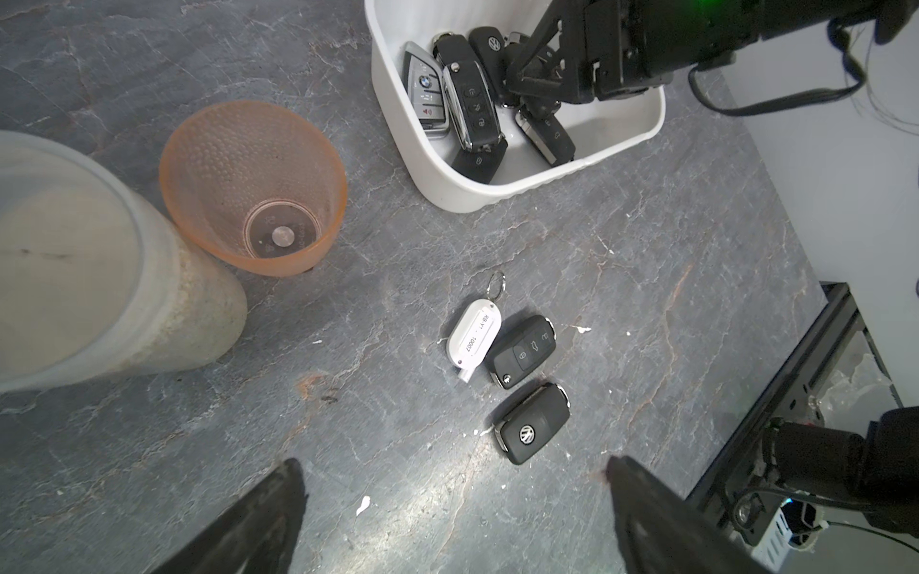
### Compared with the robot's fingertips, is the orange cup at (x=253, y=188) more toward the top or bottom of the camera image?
top

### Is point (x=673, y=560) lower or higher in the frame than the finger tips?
lower

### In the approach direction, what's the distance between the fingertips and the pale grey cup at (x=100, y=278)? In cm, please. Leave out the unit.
1.8

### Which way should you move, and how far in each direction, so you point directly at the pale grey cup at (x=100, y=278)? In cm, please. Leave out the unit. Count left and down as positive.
9.8, -5.1

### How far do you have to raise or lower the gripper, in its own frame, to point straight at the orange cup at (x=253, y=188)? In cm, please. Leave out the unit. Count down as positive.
-5.1

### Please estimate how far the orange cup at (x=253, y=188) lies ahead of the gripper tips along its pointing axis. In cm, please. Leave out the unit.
14.3

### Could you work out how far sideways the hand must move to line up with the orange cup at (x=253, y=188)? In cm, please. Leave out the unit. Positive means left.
12.5

